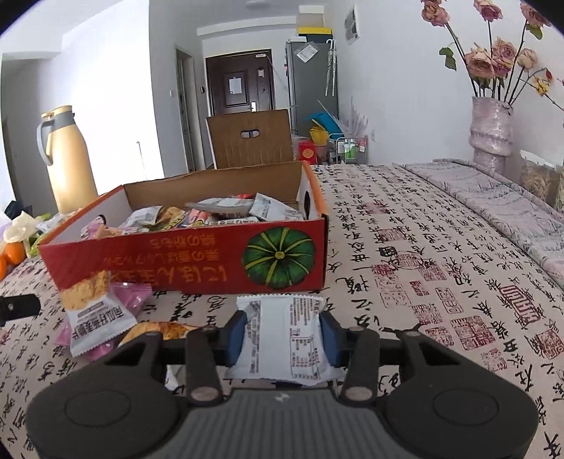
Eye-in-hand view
How much depth separates point (426, 214) from point (411, 158)?
859 mm

If I'm looking through this camera, how far away is point (269, 302)?
136 mm

How long would a straight line from point (233, 290) to point (144, 191) be?
303 mm

Tell me how far into the scene point (375, 217) sits, measured from the camera.
365 mm

nearer the camera? point (237, 186) or point (233, 290)
point (233, 290)

I'd like the distance from the camera to point (144, 191).
409 mm

